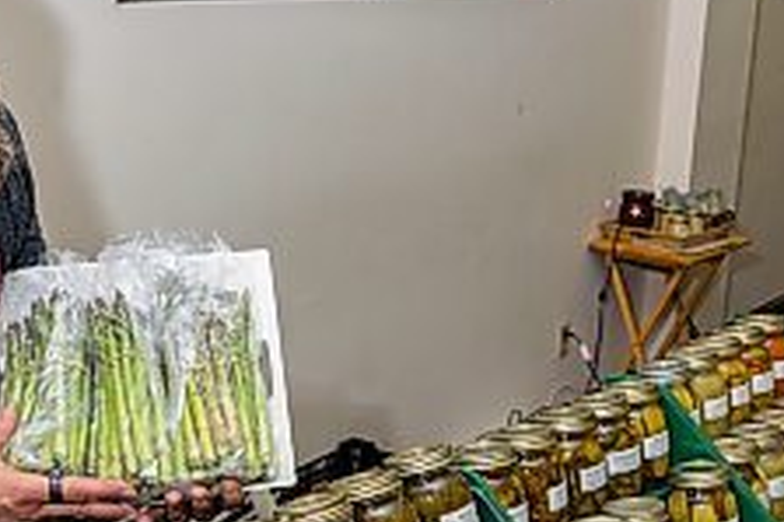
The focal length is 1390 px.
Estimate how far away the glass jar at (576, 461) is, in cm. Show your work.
Edge pixels: (566, 407), (596, 513)
Real size ~ 12.8 cm
Size in the image = sqrt((596 - 566)**2 + (513 - 407)**2) = 110 px
Distance = focal length * real size / size in the image = 1390 * 12.8 / 110 = 161.7 cm
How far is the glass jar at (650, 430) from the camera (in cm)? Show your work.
Edge pixels: (627, 376), (656, 486)
Real size ~ 14.1 cm
Size in the image = sqrt((656 - 627)**2 + (486 - 376)**2) = 114 px
Distance = focal length * real size / size in the image = 1390 * 14.1 / 114 = 171.9 cm
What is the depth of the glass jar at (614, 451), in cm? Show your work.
Edge pixels: (602, 392), (628, 496)
Real size ~ 12.9 cm
Size in the image = sqrt((628 - 602)**2 + (496 - 392)**2) = 107 px
Distance = focal length * real size / size in the image = 1390 * 12.9 / 107 = 167.6 cm
